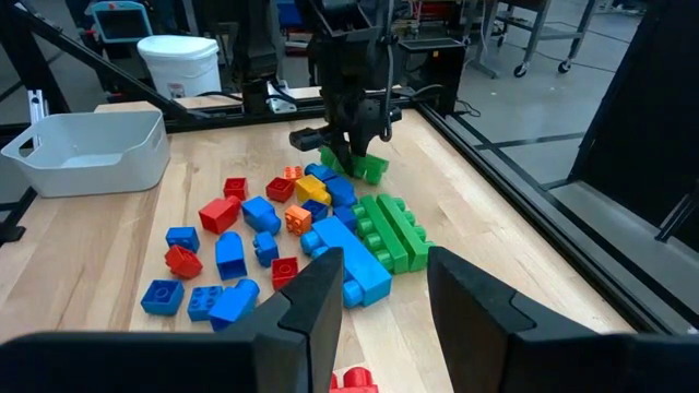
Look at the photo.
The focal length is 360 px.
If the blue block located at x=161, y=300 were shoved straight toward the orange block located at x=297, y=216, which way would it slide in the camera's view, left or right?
right
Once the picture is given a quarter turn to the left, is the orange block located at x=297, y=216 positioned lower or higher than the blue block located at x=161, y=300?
higher
